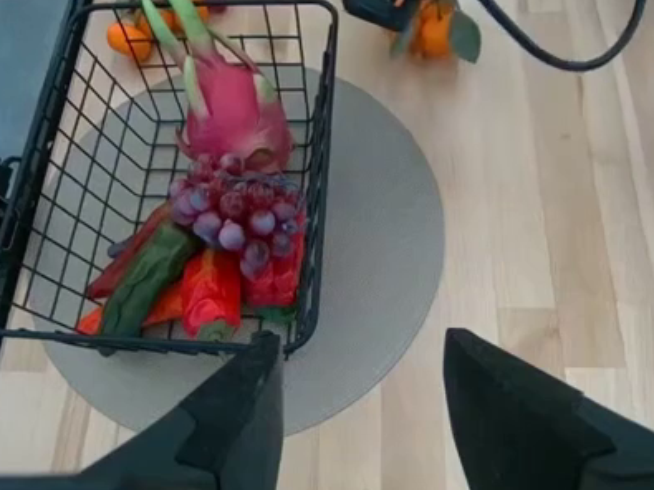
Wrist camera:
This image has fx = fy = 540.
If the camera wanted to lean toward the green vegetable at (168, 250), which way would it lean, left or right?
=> left
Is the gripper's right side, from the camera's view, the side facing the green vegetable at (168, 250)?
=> no
